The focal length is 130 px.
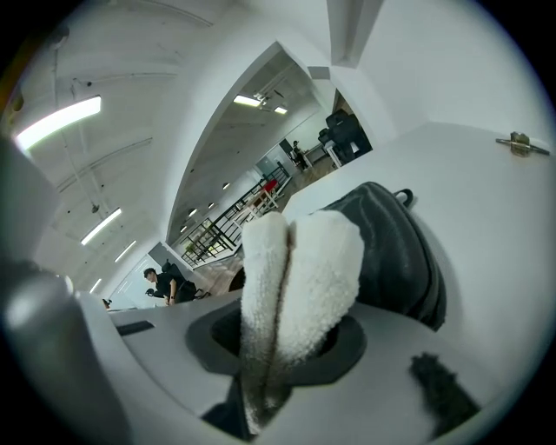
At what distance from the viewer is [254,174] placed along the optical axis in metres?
5.152

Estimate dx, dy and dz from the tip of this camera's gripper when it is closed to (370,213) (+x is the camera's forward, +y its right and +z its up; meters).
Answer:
(0.046, 0.127, 0.066)

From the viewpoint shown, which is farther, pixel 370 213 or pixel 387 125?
pixel 387 125

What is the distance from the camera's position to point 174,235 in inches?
195.72

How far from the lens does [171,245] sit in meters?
5.078

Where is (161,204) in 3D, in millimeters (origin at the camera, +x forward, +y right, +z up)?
(3315, -3807, 597)

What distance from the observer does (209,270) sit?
3818 mm

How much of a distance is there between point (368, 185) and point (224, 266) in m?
3.716

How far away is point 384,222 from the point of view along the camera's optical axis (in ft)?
0.414

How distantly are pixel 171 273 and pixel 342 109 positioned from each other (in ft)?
13.136

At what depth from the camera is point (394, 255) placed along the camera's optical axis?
0.096m

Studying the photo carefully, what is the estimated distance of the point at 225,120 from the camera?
346.9 cm

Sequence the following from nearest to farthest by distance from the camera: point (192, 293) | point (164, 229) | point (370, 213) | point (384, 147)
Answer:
point (370, 213)
point (384, 147)
point (192, 293)
point (164, 229)

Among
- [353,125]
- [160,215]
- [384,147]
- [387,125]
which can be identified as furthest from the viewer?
[160,215]

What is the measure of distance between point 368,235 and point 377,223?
0.68 inches

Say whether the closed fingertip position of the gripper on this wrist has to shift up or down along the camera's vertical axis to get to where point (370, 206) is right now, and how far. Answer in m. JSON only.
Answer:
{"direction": "up", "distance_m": 0.076}

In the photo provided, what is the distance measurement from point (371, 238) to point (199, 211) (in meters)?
5.983

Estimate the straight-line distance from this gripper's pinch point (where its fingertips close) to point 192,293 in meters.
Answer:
2.948

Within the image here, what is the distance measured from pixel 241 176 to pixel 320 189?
5160mm

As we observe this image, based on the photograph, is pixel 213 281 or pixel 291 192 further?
pixel 291 192

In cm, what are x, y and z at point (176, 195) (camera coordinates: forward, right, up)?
(277.8, -261.9, 69.4)

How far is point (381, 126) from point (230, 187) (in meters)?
5.211

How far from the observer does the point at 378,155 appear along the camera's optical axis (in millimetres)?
470

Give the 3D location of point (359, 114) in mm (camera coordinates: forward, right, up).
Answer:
(974, 805, 1109)

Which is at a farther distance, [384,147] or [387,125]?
[387,125]

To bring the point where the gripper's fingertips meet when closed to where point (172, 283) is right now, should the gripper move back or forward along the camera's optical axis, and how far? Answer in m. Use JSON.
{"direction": "forward", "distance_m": 1.760}

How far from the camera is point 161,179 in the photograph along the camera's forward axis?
2565 millimetres
